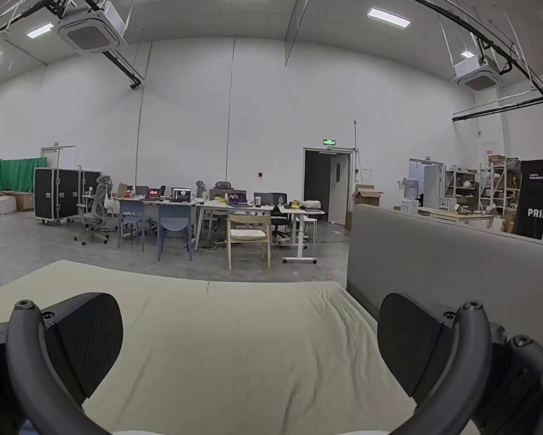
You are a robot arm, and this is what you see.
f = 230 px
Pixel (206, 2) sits 146.8 in from the camera.
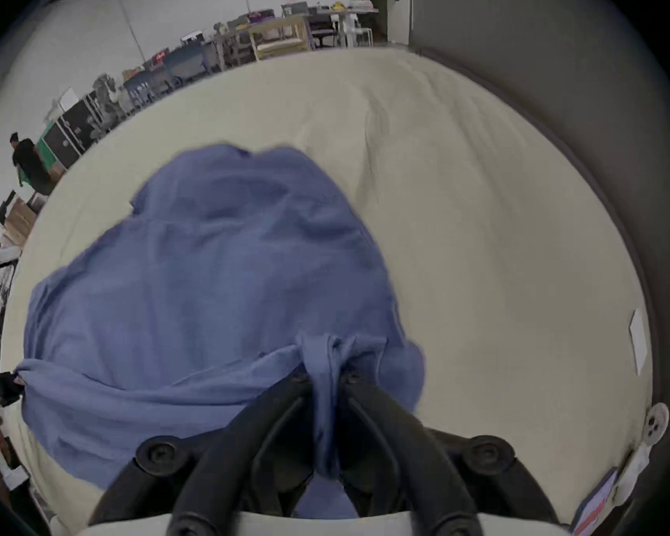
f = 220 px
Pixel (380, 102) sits 10.4 in from the camera.
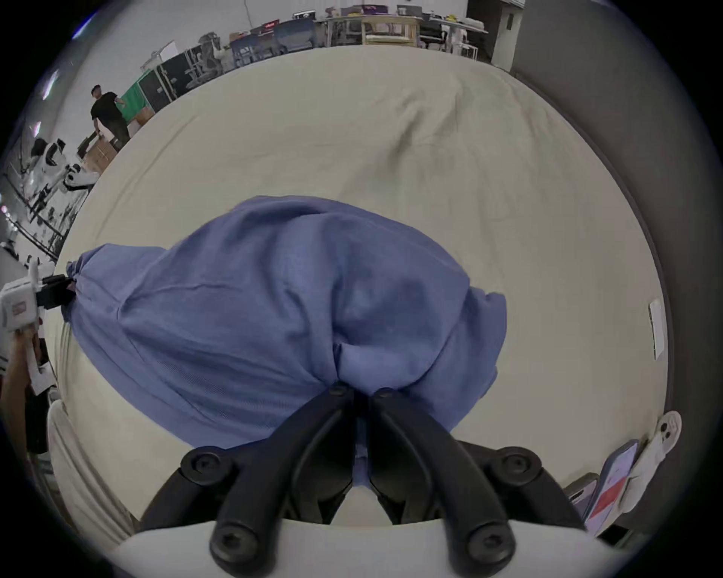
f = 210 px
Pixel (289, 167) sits 6.6 in from the camera.
